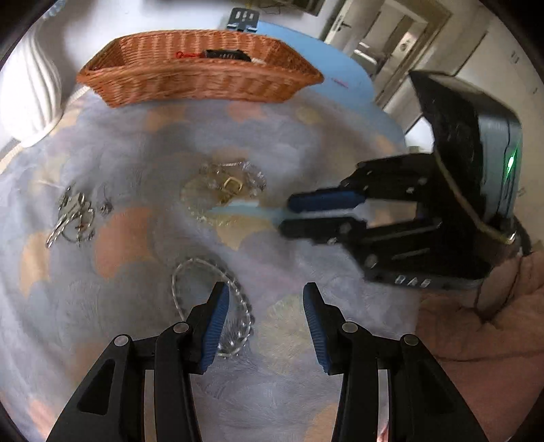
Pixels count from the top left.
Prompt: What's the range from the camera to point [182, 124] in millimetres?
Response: 185

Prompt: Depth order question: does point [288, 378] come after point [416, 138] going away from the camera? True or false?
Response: false

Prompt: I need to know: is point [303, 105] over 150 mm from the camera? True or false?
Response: true

